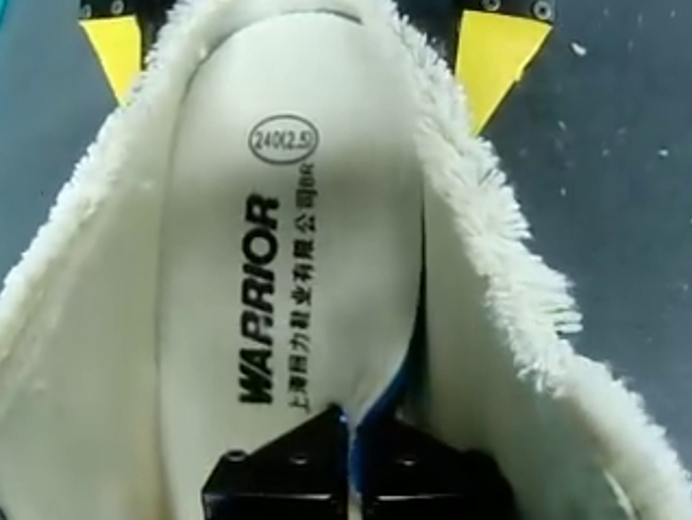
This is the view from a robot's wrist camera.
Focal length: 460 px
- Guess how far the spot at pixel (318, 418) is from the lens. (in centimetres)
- 9.6cm
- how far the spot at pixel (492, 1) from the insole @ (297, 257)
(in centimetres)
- 6.9cm
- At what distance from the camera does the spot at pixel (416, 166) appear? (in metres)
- 0.096m
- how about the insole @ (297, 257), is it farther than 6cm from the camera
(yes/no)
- yes
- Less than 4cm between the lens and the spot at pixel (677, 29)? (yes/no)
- no
